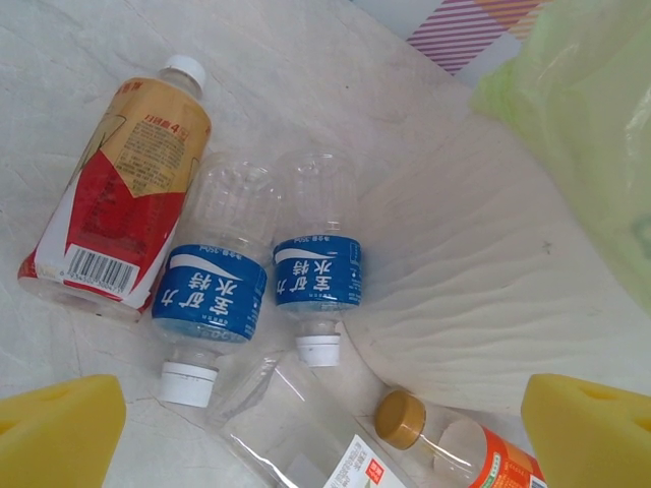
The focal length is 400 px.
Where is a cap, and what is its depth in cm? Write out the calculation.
Location: (401, 411)
Opposite edges: (385, 440), (414, 397)
Span in pixels = sqrt((414 - 385)^2 + (440 - 397)^2) = 52 px
True span: about 3.9 cm
Distance from the camera = focal length * true span / span in pixels = 400 * 3.9 / 52 = 30.0 cm
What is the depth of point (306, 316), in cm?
28.1
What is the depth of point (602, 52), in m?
0.159
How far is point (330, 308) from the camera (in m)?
0.275
